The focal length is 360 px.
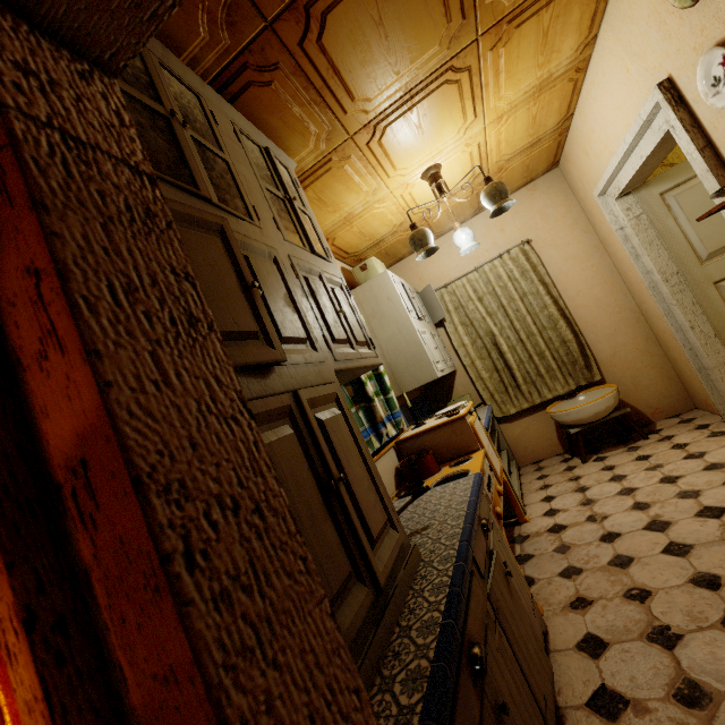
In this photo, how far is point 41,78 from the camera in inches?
20.8

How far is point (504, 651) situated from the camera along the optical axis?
1.16 metres

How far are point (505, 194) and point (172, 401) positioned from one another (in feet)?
9.12

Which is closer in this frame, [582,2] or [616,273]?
[582,2]

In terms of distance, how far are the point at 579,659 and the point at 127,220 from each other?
2239 millimetres

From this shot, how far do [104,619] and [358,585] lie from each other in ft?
2.15

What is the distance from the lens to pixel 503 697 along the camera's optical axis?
1.00m

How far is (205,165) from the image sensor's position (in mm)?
1216

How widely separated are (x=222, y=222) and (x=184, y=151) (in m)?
0.27

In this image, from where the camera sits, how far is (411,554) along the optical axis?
1.22 m

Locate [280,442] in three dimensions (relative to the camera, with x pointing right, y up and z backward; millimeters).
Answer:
(-203, -197, -894)

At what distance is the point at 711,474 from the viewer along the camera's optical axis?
246 cm

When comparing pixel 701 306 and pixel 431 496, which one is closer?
pixel 431 496

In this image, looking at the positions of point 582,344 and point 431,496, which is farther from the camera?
point 582,344

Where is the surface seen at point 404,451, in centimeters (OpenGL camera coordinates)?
(32, -68, -276)

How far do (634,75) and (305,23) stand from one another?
6.66 feet

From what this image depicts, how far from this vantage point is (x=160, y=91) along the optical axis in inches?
44.9

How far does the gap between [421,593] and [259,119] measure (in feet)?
7.18

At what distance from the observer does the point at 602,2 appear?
2100 mm

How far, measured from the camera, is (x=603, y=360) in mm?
3945

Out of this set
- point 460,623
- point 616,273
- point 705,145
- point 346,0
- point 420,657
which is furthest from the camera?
point 616,273

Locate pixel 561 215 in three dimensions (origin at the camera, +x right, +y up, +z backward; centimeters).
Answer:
(221, 163, -403)

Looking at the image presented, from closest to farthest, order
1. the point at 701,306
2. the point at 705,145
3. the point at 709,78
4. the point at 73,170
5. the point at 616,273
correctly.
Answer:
the point at 73,170
the point at 709,78
the point at 705,145
the point at 701,306
the point at 616,273
